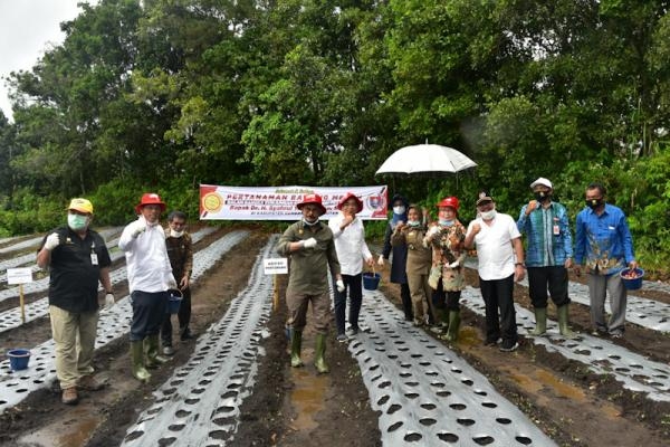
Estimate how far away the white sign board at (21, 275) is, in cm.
655.1
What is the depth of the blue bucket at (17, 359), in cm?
478.9
